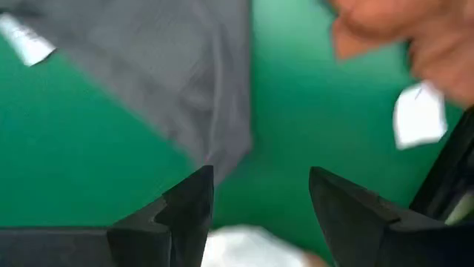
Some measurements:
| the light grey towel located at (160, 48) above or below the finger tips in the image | above |
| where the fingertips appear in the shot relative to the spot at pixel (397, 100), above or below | below |
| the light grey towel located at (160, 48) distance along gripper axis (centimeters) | 11.9 |
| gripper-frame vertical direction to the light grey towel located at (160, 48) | up |
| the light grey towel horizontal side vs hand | left |
